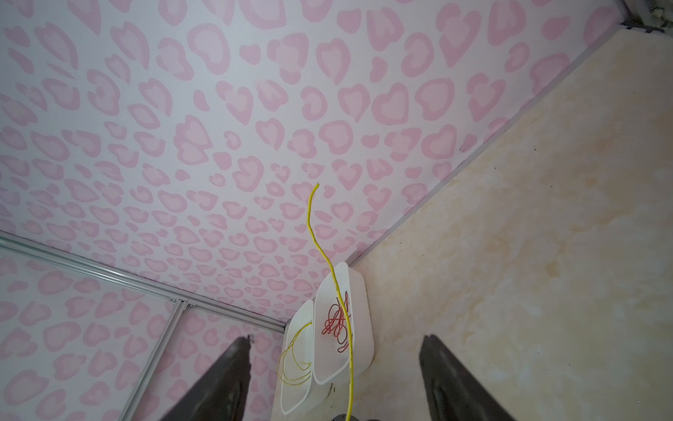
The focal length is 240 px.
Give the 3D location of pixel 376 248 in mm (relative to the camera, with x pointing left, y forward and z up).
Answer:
(-107, 645, -94)

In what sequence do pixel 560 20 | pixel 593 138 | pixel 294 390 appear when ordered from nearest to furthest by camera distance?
pixel 593 138
pixel 560 20
pixel 294 390

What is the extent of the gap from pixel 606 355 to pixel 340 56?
49.2 cm

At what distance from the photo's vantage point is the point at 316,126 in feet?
1.62

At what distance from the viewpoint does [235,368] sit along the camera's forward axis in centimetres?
7.9

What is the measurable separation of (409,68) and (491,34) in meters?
0.13

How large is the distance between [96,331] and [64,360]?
8.3cm

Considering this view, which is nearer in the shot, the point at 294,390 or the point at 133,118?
the point at 133,118

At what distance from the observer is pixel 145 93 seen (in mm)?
469

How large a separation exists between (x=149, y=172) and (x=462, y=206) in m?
0.71

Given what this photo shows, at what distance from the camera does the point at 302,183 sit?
0.58 meters

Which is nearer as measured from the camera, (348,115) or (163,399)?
(348,115)

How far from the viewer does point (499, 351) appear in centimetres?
31.5

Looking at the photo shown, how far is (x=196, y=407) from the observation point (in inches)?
2.39

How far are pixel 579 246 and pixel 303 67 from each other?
1.527ft

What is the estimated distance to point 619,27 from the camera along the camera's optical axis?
366 millimetres

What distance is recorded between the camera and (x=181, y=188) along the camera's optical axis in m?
0.61

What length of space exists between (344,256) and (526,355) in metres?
0.49

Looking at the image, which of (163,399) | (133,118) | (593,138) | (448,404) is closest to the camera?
(448,404)

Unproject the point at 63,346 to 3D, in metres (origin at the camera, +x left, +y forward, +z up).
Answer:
(0.765, 0.664, -0.355)

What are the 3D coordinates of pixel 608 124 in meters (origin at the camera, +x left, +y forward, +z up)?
(-0.351, 0.317, 0.104)

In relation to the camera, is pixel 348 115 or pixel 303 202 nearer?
pixel 348 115

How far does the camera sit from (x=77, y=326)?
27.56 inches
